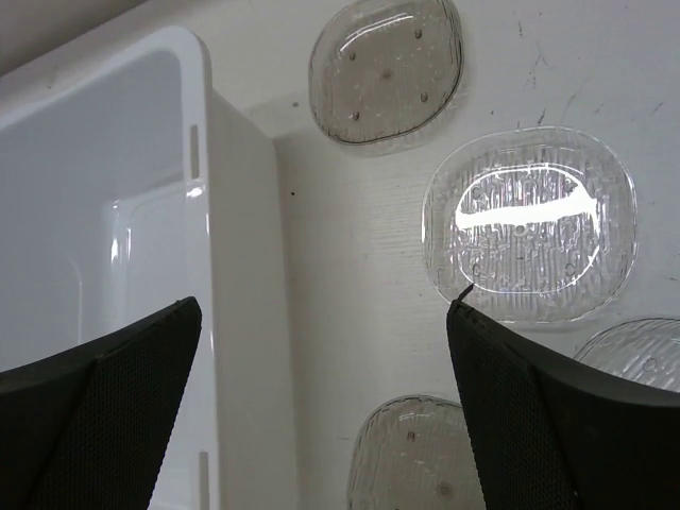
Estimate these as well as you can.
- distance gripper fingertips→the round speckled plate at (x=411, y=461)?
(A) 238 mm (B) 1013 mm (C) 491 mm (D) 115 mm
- A
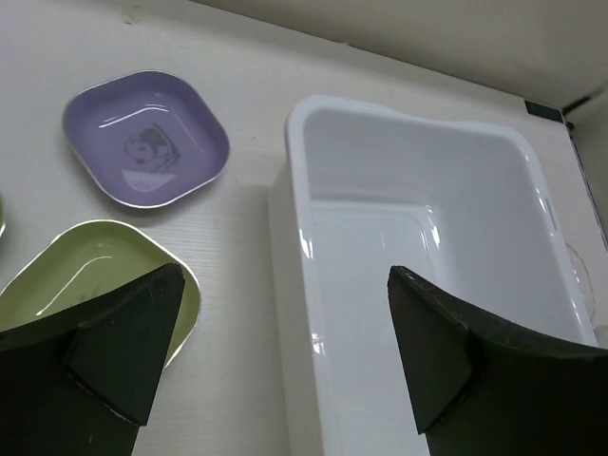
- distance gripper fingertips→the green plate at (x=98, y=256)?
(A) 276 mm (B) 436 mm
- A
